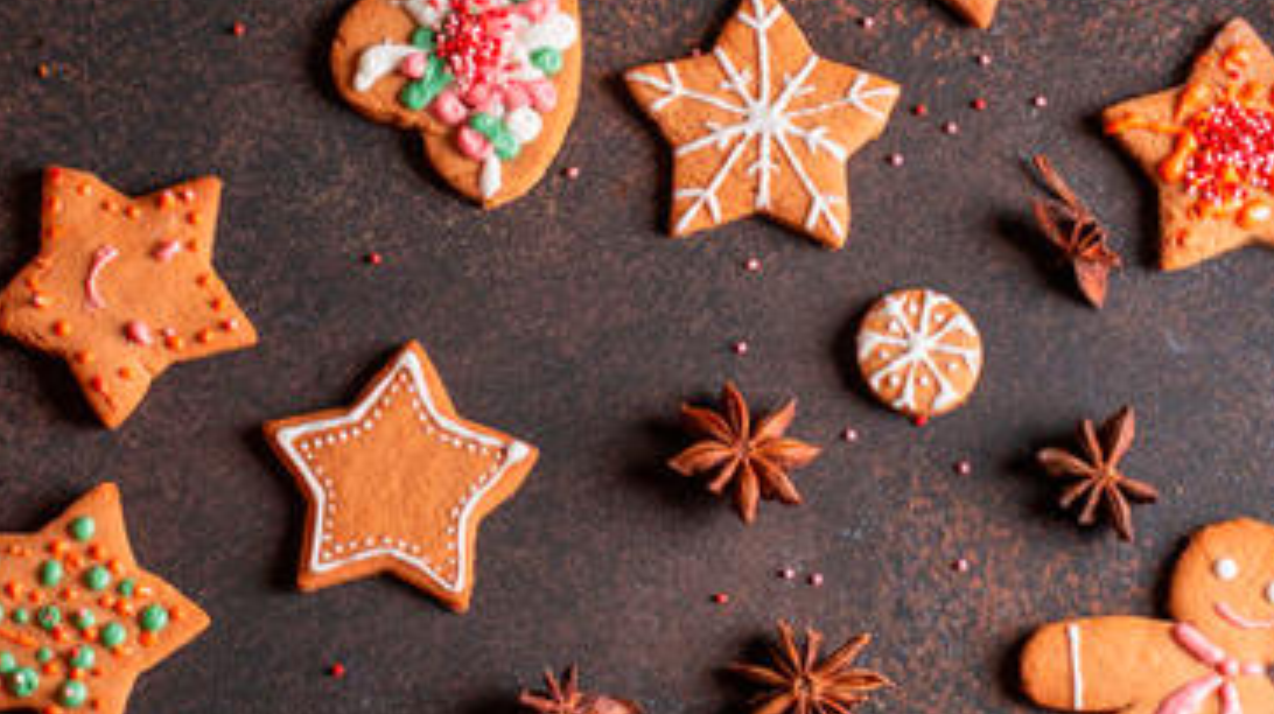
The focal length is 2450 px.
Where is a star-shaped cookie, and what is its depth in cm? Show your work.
Location: (761, 124)
Edge pixels: (624, 78), (852, 152)
Apparent size = √((852 - 624)² + (152 - 78)²) = 240 px
Real size ≈ 5.8 cm
Distance = focal length · real size / apparent size = 2450 · 5.8 / 240 = 59.2 cm
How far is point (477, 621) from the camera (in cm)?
58.6
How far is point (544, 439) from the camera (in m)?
0.590
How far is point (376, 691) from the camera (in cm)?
58.4
